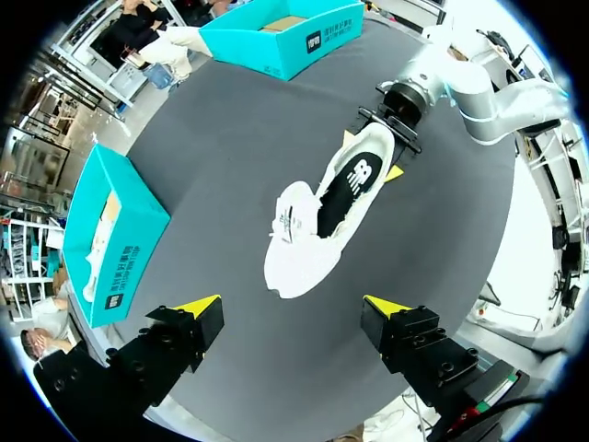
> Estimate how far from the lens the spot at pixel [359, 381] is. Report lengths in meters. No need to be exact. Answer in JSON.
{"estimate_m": 0.29}
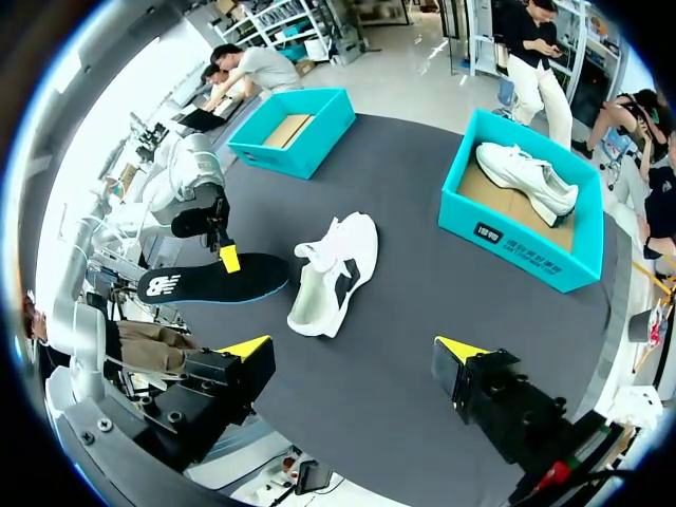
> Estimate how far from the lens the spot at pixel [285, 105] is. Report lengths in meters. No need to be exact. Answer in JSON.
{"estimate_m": 0.74}
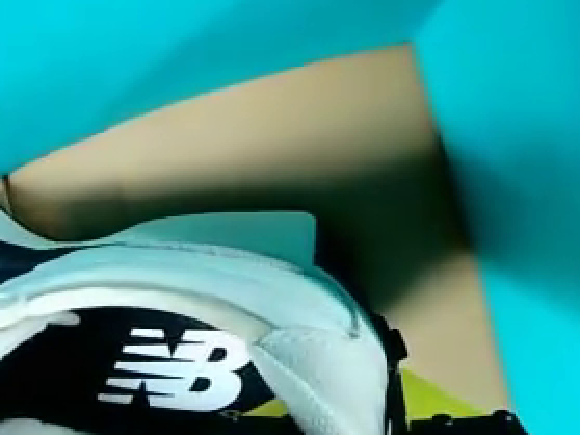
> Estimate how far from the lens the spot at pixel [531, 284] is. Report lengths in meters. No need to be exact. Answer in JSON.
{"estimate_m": 0.15}
